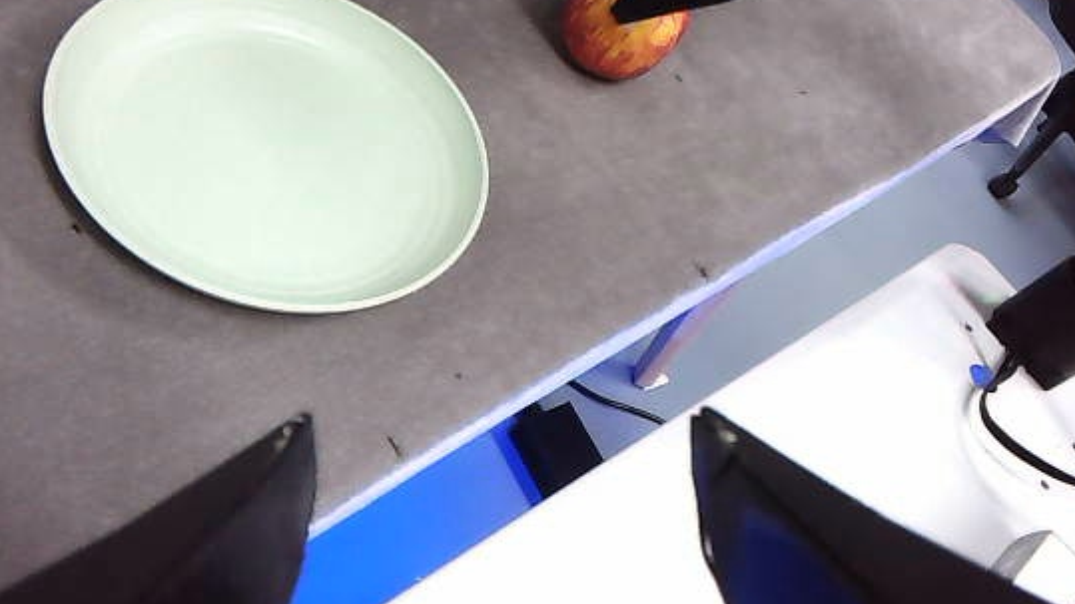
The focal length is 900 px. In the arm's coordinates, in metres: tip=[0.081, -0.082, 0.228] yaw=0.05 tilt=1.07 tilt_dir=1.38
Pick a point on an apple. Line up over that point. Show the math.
Apple: pixel (621, 18)
Going straight down, the gripper lands: below the picture
Offset right in the picture ≈ 0.146 m
Offset up in the picture ≈ 0.375 m
Picture right, in the arm's axes = (cos(yaw), sin(yaw)) = (cos(0.05), sin(0.05)) = (0.999, 0.050)
Picture up, in the arm's axes = (-sin(yaw), cos(yaw)) = (-0.050, 0.999)
Move = offset right × picture right + offset up × picture up = 0.146 × (0.999, 0.050) + 0.375 × (-0.050, 0.999) = (0.127, 0.382) m
Target = tip + move = (0.081, -0.082) + (0.127, 0.382) = (0.208, 0.300) m
Length of the move = √(0.127² + 0.382²) = 0.403 m
Lined up before the move (within 0.02 m)? 0.403 ≥ 0.02, so no
